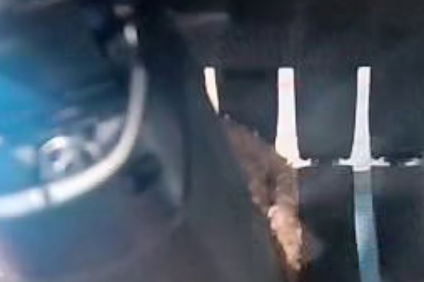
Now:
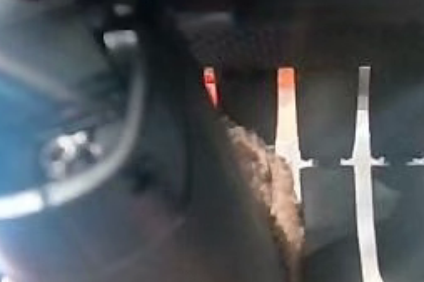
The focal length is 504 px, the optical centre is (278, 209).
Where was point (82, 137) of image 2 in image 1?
moved
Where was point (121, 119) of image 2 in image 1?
moved
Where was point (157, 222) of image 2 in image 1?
on the gripper
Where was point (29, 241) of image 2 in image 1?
on the gripper
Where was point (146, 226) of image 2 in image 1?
on the gripper
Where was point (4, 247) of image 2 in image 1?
on the gripper
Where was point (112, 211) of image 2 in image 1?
on the gripper
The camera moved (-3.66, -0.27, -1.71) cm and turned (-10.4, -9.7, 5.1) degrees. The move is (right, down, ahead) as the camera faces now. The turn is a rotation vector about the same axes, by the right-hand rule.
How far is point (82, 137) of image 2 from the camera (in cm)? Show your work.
In image 1: it moved, so can't triangulate
Depth ≈ 5.7 cm
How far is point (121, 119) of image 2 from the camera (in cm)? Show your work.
In image 1: it moved, so can't triangulate
Depth ≈ 5.6 cm
